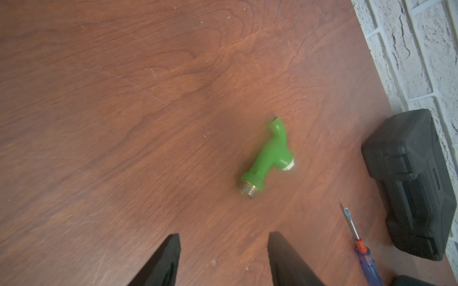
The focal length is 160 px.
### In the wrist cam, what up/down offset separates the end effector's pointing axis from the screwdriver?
Down 195 mm.

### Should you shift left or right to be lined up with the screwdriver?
Right.

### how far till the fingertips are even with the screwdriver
110 mm.

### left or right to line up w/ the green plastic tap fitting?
Right.

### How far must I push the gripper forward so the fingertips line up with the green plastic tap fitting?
108 mm.

